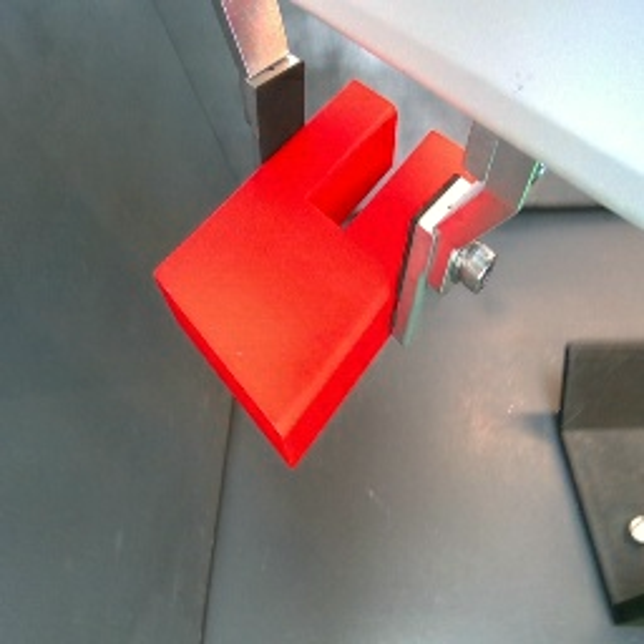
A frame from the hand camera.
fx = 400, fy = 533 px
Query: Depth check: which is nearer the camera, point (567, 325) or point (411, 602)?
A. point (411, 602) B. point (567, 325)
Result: A
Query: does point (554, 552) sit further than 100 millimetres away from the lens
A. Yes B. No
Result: A
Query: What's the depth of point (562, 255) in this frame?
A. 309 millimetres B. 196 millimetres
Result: A
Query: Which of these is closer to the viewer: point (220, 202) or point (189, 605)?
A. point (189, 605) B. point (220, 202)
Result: A
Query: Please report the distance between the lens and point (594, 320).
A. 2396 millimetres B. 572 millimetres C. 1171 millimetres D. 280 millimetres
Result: D
